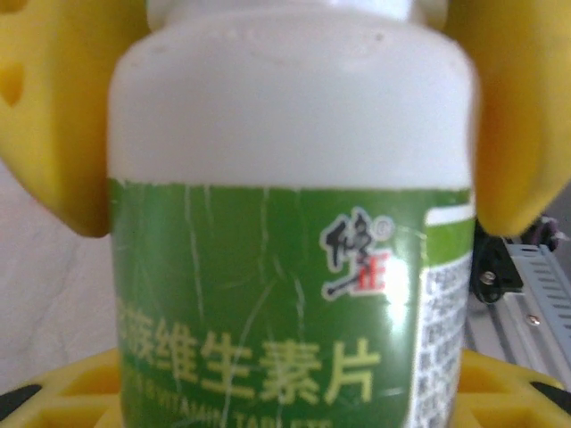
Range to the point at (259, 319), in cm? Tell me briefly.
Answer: Seen from the camera, the point at (259, 319) lies at a depth of 4.3 centimeters.
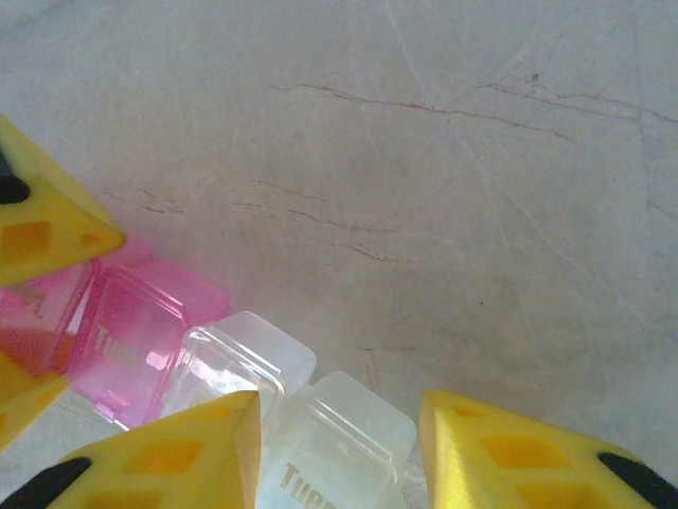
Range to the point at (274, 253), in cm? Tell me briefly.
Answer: Seen from the camera, the point at (274, 253) lies at a depth of 11.5 centimeters.
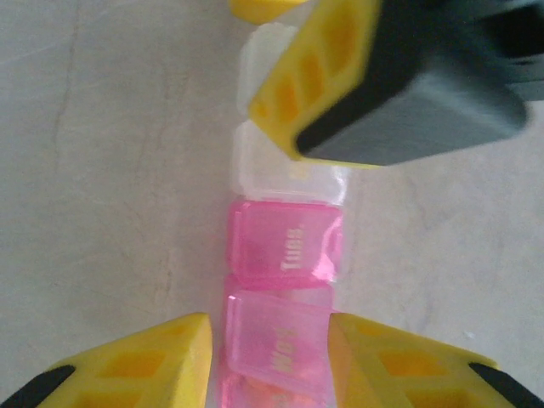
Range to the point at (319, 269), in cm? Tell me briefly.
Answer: Seen from the camera, the point at (319, 269) lies at a depth of 12.1 centimeters.
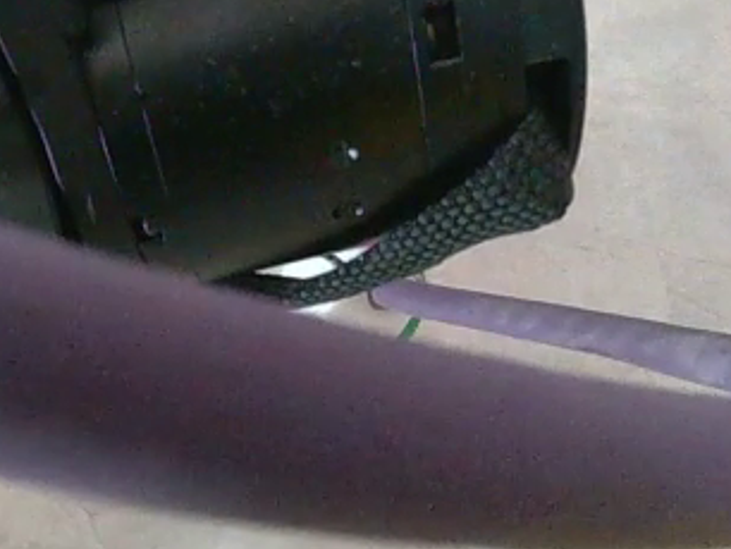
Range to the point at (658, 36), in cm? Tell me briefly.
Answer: Seen from the camera, the point at (658, 36) lies at a depth of 40.3 centimeters.
